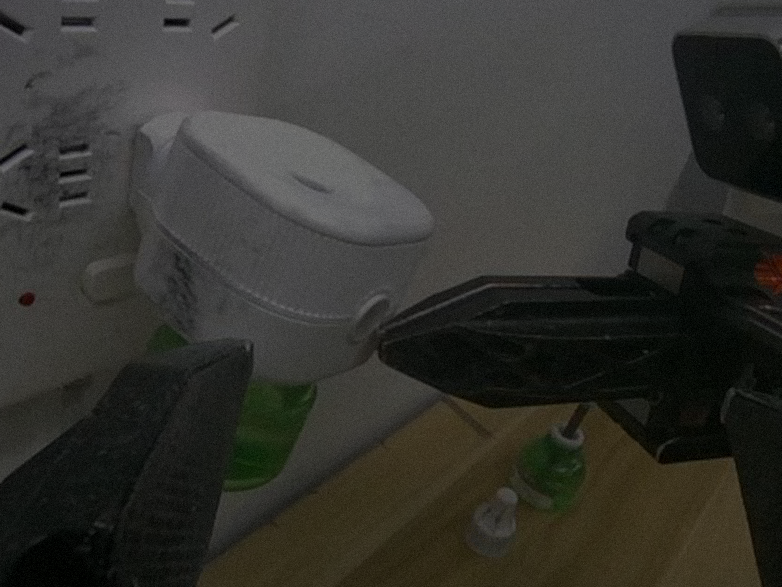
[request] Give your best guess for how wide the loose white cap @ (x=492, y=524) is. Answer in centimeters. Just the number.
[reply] 2.5
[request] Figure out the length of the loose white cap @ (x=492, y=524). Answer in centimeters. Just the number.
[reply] 4.1
